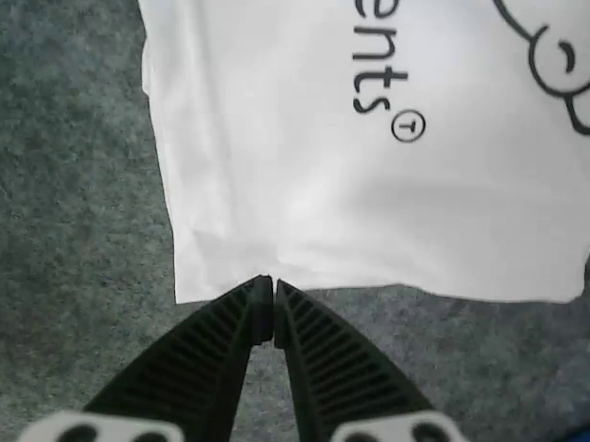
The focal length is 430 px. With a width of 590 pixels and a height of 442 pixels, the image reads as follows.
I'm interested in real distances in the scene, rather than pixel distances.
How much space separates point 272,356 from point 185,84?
138 millimetres

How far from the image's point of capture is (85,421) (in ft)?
0.24

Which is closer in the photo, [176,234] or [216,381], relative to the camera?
[216,381]

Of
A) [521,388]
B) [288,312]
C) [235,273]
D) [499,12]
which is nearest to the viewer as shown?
[288,312]

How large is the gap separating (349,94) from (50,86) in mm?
114

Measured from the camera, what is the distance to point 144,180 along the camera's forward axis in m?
0.18

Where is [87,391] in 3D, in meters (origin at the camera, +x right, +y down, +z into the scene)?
(-0.112, 0.092, 0.235)

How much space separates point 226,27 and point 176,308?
0.13 metres

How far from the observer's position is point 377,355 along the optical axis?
0.319ft

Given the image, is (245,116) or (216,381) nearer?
(216,381)

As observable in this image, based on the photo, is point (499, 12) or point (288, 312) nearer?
point (288, 312)

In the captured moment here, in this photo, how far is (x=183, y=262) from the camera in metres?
0.20

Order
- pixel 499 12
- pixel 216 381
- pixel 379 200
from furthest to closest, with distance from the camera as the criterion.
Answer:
pixel 379 200 > pixel 499 12 > pixel 216 381

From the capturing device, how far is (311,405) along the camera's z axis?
8.4 cm

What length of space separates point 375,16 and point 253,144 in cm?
6.5

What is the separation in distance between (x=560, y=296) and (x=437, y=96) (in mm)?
112

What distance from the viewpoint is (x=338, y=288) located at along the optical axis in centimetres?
20.4

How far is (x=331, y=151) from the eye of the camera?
0.565ft

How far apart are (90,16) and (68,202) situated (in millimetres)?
77

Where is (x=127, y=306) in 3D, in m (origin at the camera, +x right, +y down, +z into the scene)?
(-0.081, 0.042, 0.210)

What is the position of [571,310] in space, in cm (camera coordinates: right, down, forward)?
(13.3, 4.3, 20.5)

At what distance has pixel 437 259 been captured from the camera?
18.8 centimetres

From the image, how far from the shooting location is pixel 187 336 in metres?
0.10
